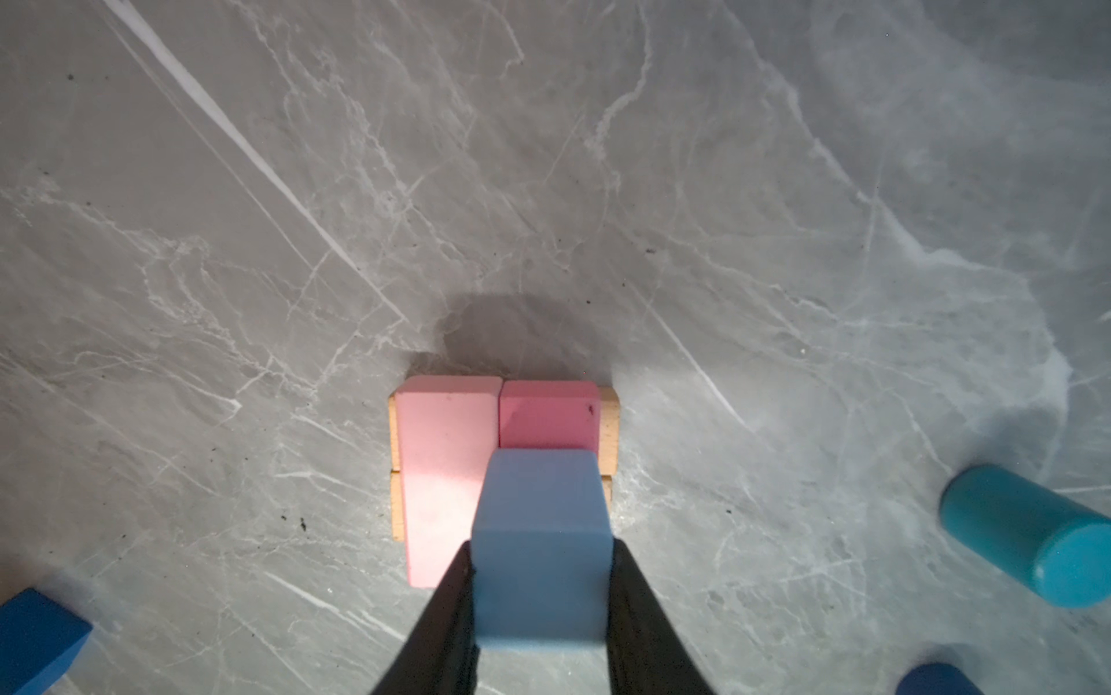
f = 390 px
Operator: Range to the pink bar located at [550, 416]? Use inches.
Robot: 4.4 in
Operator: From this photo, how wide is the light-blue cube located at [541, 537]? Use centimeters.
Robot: 2.9 cm
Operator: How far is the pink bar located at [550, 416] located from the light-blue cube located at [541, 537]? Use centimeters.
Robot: 3.5 cm
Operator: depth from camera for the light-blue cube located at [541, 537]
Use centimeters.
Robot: 8.0 cm
